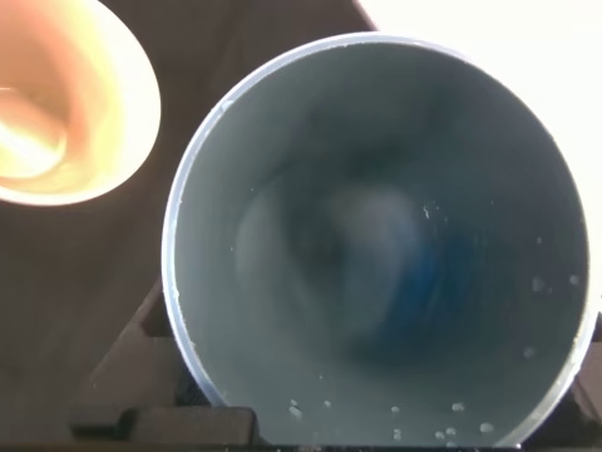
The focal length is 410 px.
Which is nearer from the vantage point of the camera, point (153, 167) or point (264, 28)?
point (153, 167)

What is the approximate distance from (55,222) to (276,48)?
8.32 inches

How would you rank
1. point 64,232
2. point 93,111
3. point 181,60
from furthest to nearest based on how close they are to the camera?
point 181,60, point 64,232, point 93,111

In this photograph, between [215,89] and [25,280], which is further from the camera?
[215,89]

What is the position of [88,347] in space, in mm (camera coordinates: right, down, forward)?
(-131, 75, 258)

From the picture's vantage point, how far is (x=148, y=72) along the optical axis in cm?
16.9

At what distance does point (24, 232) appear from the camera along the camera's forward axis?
0.773 ft

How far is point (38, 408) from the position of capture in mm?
242

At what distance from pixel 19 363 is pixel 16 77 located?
6.05 inches

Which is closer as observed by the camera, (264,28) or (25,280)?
(25,280)

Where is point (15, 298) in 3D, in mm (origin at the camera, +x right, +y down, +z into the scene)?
(-158, 40, 234)

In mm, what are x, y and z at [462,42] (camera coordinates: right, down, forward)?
(160, -182, 393)

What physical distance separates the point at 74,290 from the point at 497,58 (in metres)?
0.420

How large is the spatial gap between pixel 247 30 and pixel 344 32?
112 mm

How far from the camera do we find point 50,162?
0.233 meters

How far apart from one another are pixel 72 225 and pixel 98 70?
0.105m

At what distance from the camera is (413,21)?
394 mm

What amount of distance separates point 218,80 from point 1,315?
0.202 metres

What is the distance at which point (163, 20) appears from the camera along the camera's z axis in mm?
278

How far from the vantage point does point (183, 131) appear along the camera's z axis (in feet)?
0.957

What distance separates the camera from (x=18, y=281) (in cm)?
23.4

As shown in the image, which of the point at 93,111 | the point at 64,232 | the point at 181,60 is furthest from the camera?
the point at 181,60

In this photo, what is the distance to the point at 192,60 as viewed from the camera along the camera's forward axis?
294mm
